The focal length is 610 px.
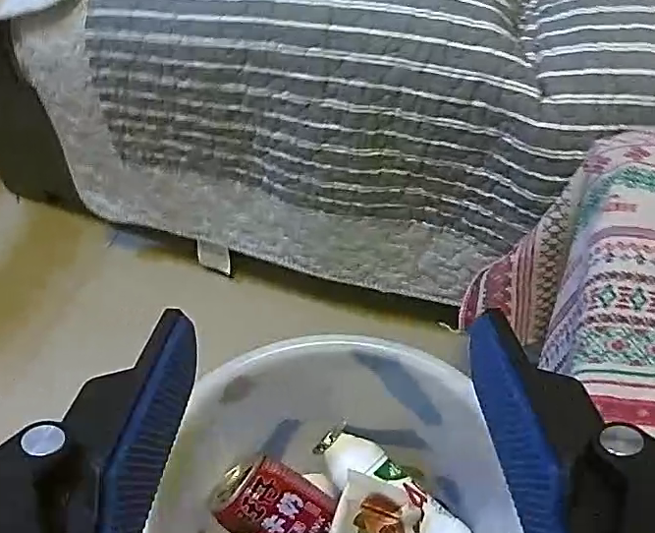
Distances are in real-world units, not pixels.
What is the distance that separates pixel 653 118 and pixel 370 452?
30.0 cm

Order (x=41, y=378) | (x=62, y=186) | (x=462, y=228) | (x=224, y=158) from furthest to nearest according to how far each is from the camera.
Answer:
(x=62, y=186), (x=41, y=378), (x=224, y=158), (x=462, y=228)

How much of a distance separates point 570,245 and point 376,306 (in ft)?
1.016

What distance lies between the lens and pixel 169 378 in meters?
0.103

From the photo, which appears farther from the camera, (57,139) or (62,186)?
(62,186)

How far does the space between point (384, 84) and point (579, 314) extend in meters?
0.234

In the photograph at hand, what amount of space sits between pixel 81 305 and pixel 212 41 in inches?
16.57

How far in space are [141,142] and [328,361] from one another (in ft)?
1.265

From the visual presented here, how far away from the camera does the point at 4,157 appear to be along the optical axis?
80.2 cm

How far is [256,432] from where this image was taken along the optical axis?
1.137 ft

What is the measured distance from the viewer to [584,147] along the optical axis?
1.325 feet

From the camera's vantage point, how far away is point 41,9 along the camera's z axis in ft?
1.716

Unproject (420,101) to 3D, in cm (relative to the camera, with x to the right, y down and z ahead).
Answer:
(7.2, -12.5, 44.7)

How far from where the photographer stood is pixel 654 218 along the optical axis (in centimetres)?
33.0

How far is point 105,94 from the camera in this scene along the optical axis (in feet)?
1.867

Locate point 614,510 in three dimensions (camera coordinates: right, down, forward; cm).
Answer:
(3.8, 3.4, 7.1)

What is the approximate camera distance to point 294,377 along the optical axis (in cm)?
32.8

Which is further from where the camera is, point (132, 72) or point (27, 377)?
point (27, 377)

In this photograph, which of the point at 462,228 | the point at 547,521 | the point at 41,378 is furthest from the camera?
the point at 41,378

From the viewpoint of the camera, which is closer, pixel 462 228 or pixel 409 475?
pixel 409 475

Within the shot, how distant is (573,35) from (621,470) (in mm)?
417

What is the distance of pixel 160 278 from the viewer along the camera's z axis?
761mm

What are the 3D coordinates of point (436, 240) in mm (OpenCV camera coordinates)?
(100, -23, 553)
